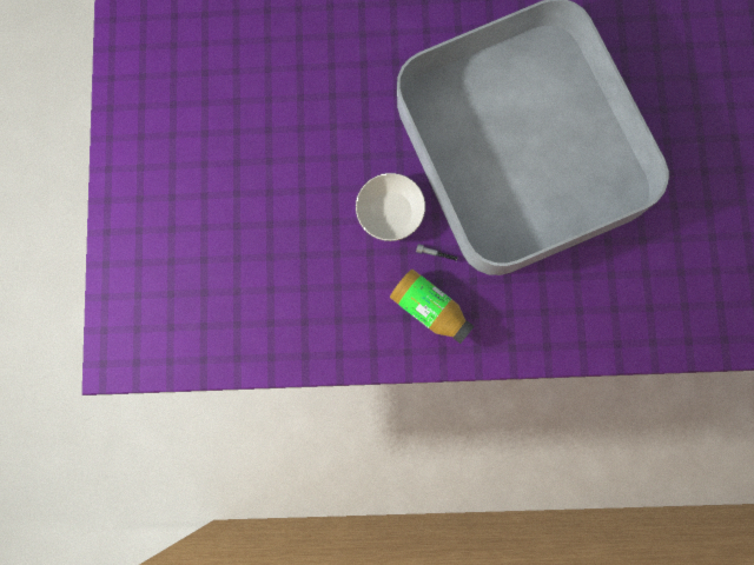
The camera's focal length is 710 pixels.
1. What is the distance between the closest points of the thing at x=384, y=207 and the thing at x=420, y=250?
2 centimeters
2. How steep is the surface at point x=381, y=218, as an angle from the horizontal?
0°
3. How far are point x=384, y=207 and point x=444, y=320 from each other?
19 centimeters
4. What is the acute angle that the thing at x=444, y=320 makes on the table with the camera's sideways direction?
39°
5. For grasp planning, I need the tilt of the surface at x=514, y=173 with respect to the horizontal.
0°
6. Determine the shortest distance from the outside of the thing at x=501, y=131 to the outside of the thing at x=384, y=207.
2 centimeters
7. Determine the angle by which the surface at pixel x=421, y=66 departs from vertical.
0°
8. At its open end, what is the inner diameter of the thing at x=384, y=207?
9 centimeters
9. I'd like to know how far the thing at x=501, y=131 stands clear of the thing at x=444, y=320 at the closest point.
6 centimeters
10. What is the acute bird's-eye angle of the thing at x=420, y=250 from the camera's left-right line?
16°
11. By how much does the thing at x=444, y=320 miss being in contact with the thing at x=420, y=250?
3 centimeters
